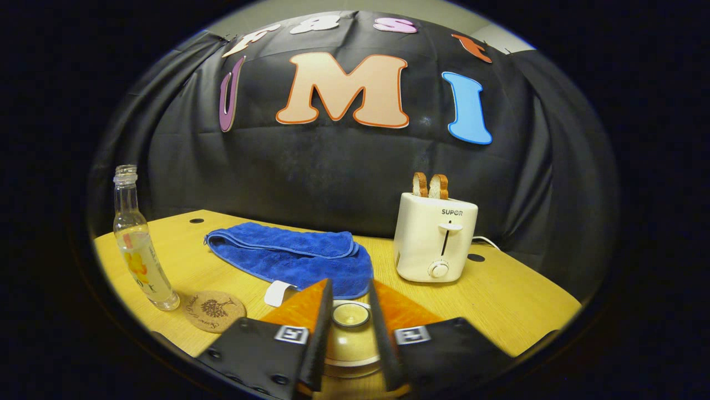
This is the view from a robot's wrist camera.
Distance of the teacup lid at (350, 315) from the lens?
around 10.4 cm

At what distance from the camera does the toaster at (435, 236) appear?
around 26.7 cm

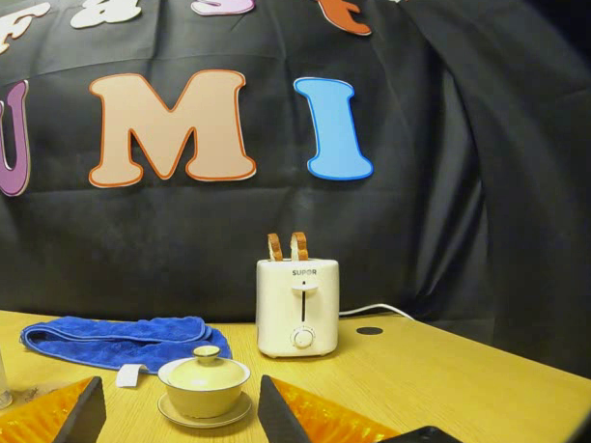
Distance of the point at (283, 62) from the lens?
around 75.5 cm

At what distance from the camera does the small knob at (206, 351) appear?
around 26.0 cm

